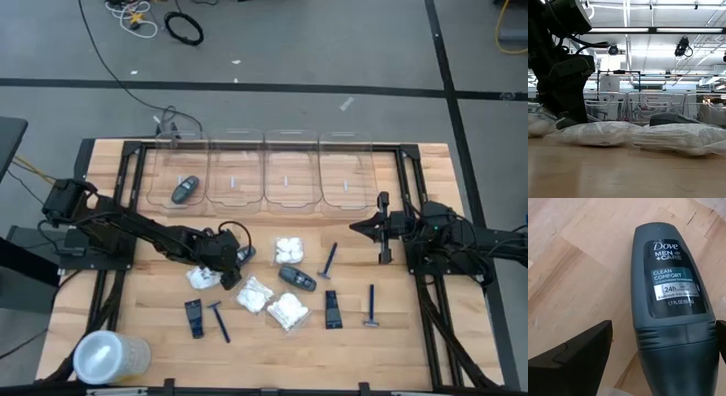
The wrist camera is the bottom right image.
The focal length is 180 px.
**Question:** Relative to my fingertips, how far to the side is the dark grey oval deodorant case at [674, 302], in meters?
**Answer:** right 0.003

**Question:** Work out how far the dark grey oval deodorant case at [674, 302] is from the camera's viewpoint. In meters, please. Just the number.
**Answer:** 0.090

